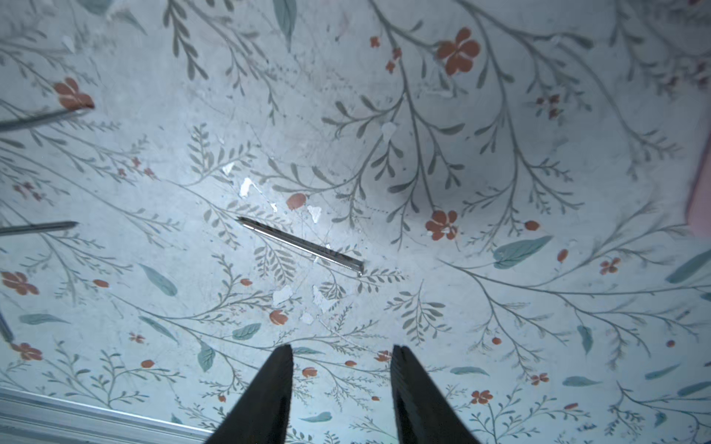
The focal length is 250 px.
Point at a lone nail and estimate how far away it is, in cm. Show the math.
Pixel: (300, 244)
Edges: (239, 217), (363, 269)
Span in pixels = √((363 - 239)² + (269 - 217)²) = 134 px
Actual span ≈ 7.5 cm
Depth = focal length × actual span / span in pixels = 250 × 7.5 / 134 = 14.0 cm
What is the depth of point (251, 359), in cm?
18.3
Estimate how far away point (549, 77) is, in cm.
10.8
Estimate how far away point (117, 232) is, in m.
0.14
